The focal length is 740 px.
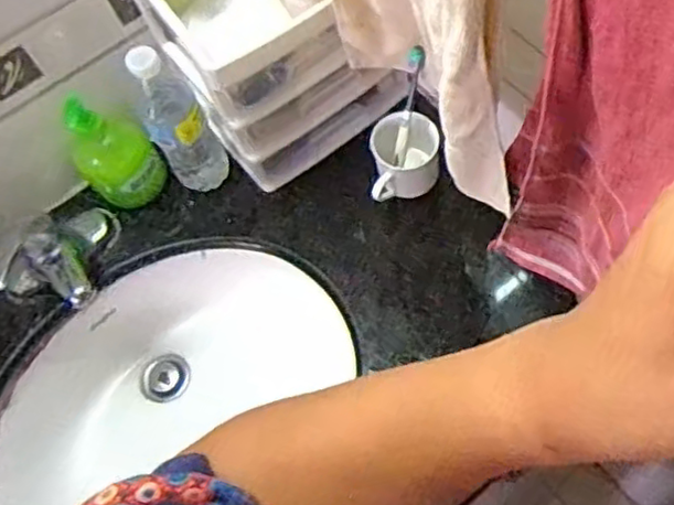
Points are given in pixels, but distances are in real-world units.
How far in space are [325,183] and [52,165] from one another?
33.2 cm

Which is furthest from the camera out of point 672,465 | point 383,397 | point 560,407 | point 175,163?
point 672,465

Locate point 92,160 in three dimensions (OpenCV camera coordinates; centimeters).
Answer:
(-27.7, -10.7, 89.5)

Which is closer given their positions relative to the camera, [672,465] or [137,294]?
[137,294]

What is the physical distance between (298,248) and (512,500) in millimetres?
768

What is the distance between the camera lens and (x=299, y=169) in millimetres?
944

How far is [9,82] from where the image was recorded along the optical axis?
2.697 feet

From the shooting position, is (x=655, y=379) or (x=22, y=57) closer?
(x=655, y=379)

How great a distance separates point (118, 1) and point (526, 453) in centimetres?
73.3

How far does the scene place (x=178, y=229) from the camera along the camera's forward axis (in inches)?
38.07

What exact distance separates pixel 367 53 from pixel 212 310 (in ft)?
1.440

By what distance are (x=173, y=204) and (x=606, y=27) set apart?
683mm

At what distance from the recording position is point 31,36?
814mm

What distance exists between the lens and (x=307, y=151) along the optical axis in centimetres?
92.9

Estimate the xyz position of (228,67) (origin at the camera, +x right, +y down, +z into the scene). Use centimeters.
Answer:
(-10.4, -18.2, 74.5)

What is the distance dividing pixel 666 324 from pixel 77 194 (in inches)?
35.68

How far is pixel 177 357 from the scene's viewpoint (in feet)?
3.442

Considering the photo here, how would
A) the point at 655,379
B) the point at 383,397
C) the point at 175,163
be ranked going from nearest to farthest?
the point at 655,379 → the point at 383,397 → the point at 175,163

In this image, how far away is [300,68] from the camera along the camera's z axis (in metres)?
0.803

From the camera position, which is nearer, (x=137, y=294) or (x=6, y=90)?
(x=6, y=90)

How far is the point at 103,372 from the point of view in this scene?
0.997m

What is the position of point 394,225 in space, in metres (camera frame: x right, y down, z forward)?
(0.073, -0.034, 0.916)

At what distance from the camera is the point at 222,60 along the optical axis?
2.498 feet
